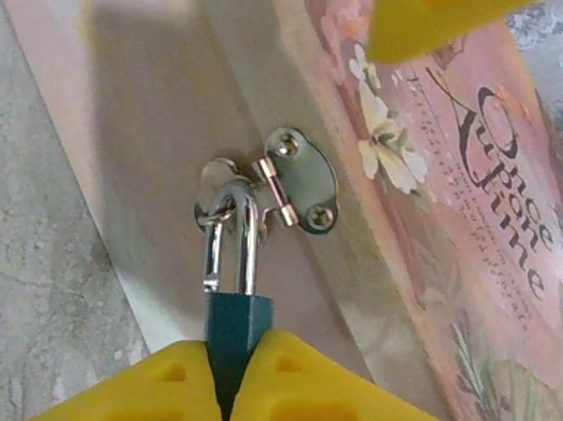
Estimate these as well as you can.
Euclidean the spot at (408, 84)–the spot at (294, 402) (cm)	10.0
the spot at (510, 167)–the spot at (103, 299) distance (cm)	13.4
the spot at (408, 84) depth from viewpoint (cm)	15.1
